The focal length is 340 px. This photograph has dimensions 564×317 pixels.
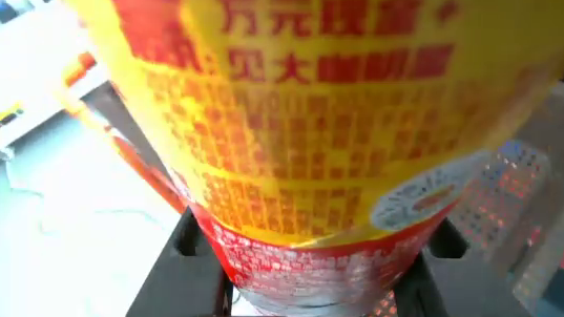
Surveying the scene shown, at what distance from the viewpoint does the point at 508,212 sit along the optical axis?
0.388 meters

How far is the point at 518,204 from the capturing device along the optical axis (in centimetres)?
39.0

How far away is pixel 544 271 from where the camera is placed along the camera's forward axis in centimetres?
28.9

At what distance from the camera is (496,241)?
1.222 feet

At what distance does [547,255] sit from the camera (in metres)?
0.295

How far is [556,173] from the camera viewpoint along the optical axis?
15.06 inches

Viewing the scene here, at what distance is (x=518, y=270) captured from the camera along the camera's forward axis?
302 mm

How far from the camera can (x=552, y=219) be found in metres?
0.316

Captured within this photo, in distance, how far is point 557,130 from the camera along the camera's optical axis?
1.287ft

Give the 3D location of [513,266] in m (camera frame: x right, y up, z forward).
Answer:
(0.216, -0.101, 0.316)
